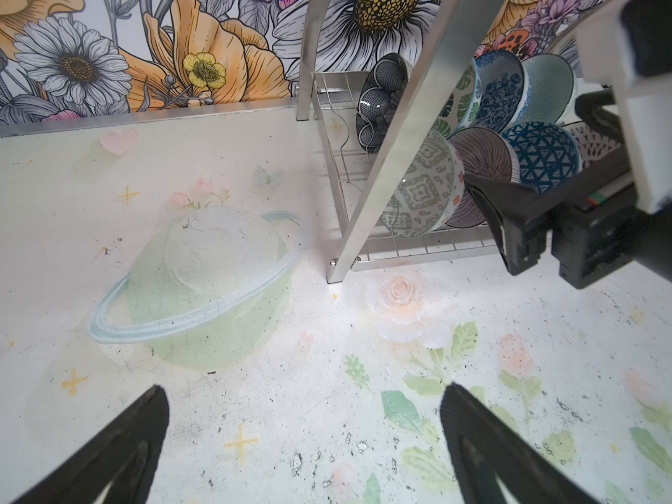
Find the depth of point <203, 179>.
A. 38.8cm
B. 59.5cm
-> A. 38.8cm
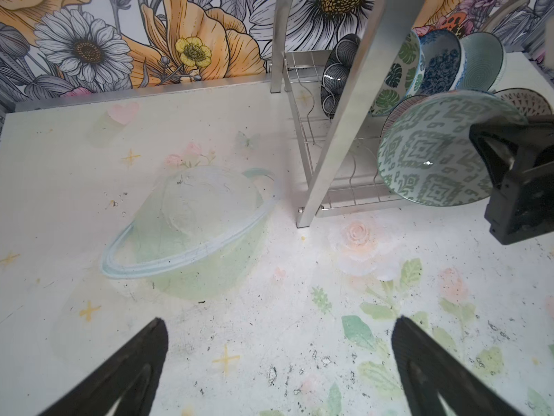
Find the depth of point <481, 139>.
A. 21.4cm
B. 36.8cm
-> A. 21.4cm
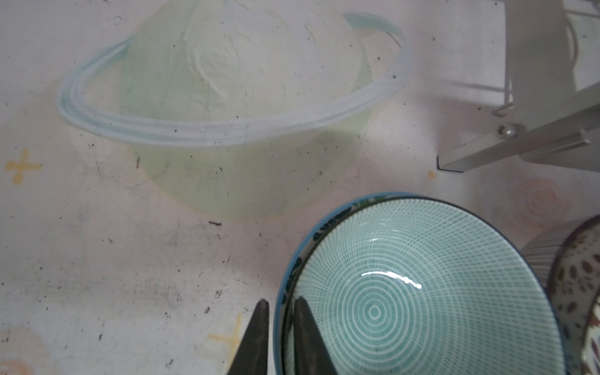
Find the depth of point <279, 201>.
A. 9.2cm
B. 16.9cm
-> B. 16.9cm
